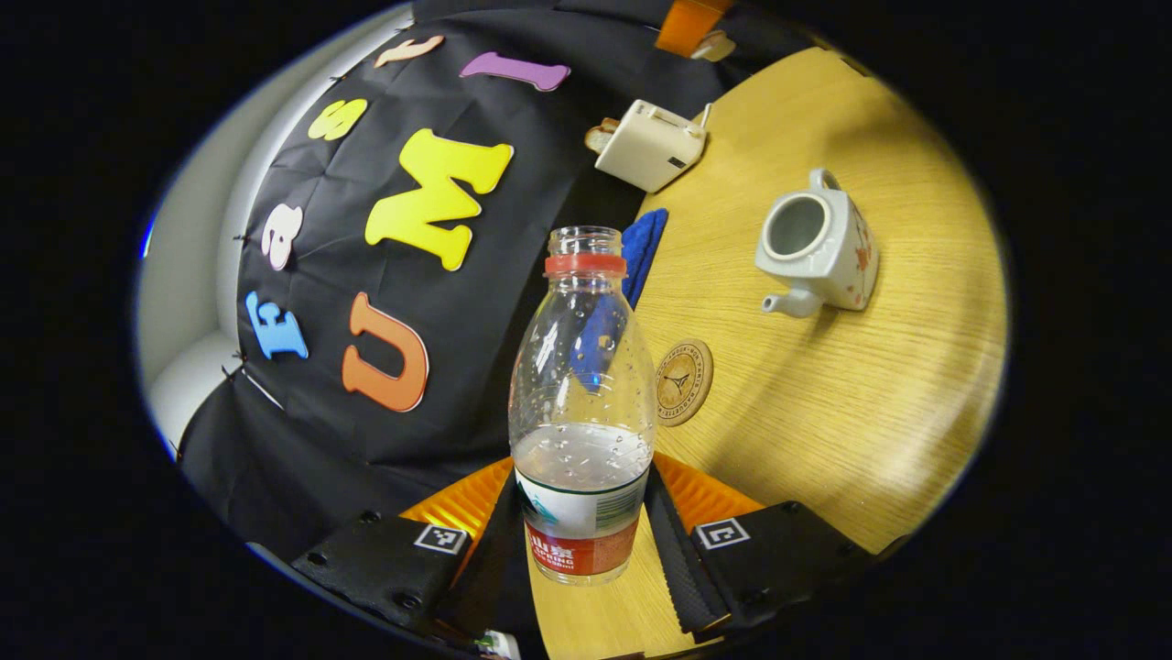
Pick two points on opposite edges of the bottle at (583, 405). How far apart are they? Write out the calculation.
True size ~ 5.4 cm
Edges: (508, 405), (654, 405)
Apparent size = 654 - 508 = 146 px
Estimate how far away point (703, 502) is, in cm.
8.7
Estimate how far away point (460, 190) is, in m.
0.492
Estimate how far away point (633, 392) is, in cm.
9.9
